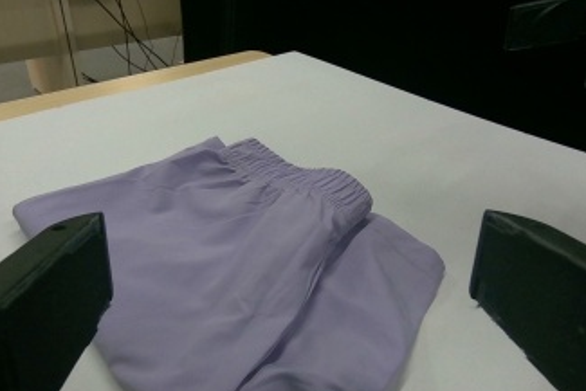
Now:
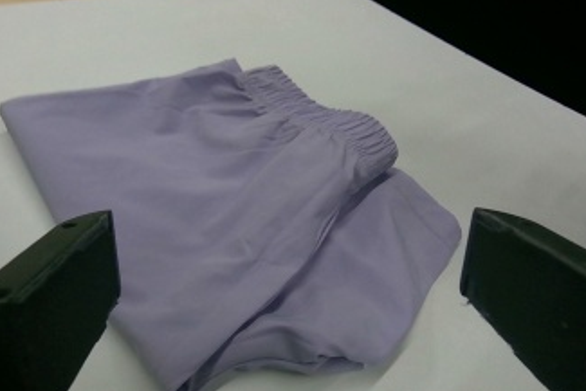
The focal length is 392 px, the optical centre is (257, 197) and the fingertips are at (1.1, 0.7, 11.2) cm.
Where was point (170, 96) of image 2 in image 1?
[162, 178]
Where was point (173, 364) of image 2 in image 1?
out of view
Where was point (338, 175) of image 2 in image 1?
[318, 227]
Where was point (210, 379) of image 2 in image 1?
out of view
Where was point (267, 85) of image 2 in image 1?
[248, 156]
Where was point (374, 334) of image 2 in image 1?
[370, 369]
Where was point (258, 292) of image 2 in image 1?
[258, 344]
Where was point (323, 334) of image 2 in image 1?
[321, 375]
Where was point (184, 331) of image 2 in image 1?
[193, 390]
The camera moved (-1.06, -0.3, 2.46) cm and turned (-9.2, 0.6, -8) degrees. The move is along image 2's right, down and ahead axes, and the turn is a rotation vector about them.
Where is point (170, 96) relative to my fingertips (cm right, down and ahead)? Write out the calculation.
Same point in image 1: (162, 178)
Lens distortion: small
Without the rotation = (162, 178) rotated by (9.2, -0.6, 8) degrees = (163, 100)
Parallax in x = 163 − 170 = -7 px, too small to triangulate
Depth by eye ≈ 27.3 cm
Right of the camera = (x − centre x) × depth ÷ focal length = (170 − 257) × 27.3 ÷ 392 = -6.1 cm
Down from the camera = (y − centre y) × depth ÷ focal length = (96 − 197) × 27.3 ÷ 392 = -7.0 cm
From the fingertips = (right, down, depth) − fingertips = (-6.1, -7.0, 27.3) − (1.1, 0.7, 11.2) = (-7.2, -7.7, 16.1) cm
Would closing now pinch that exact spot? no
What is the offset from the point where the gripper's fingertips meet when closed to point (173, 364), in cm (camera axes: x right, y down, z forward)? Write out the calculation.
Same point in image 1: out of view, so can't triangulate
Depth by eye ≈ 15.4 cm
Right of the camera = (x − centre x) × depth ÷ focal length = (173 − 257) × 15.4 ÷ 392 = -3.3 cm
Down from the camera = (y − centre y) × depth ÷ focal length = (364 − 197) × 15.4 ÷ 392 = 6.6 cm
From the fingertips = (right, down, depth) − fingertips = (-3.3, 6.6, 15.4) − (1.1, 0.7, 11.2) = (-4.4, 5.9, 4.2) cm
Would closing now pinch that exact spot? no
